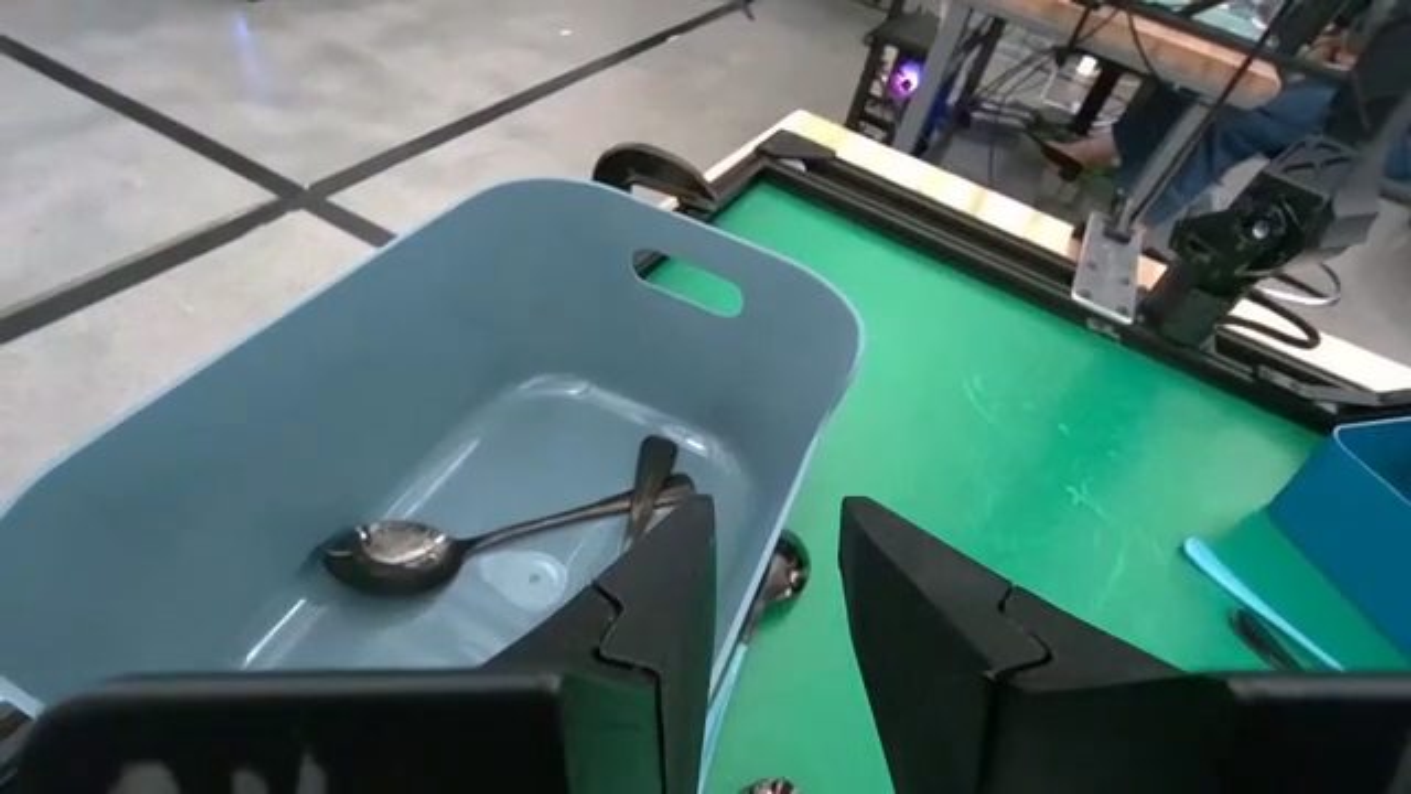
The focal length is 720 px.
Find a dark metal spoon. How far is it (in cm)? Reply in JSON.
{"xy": [393, 559], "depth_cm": 28.9}
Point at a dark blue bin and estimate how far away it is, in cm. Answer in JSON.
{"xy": [1339, 508], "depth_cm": 41.6}
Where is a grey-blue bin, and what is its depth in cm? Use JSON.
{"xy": [448, 398], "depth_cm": 34.2}
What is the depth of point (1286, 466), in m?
0.50
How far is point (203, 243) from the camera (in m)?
1.60
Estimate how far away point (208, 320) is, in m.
1.44
